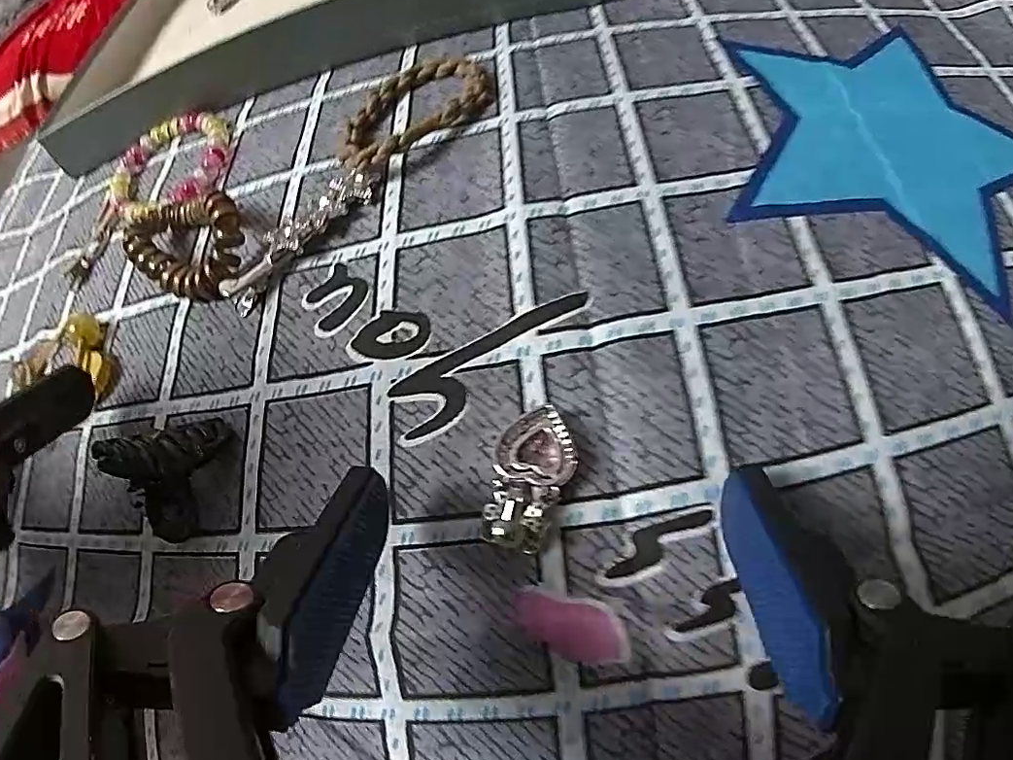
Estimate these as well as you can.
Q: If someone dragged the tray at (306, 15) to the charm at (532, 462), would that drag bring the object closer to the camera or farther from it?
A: closer
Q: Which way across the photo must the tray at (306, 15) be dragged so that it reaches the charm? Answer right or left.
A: right
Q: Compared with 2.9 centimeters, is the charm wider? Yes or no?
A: no
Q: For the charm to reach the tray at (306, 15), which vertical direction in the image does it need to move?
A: up
